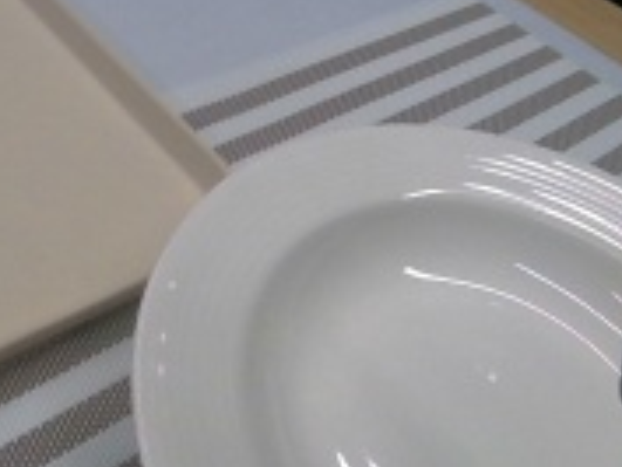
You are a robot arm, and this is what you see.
I'm trying to figure out how much farther back the surface at (237, 110) is than the surface at (107, 237). Any idea? Use centimetres. Use a full sentence.
=> Compared with the surface at (107, 237), the surface at (237, 110) is farther from the lens by 6.4 centimeters.
Tell me how far into the scene the surface at (325, 303) sits, measured from the camera. Use centimetres. Use a full sentence.
=> The depth of the surface at (325, 303) is 24.4 centimeters.
Give me the range from the camera to the surface at (360, 359). Use centimetres. Use a full sentence.
=> Relative to the camera, the surface at (360, 359) sits at a depth of 23.8 centimeters.
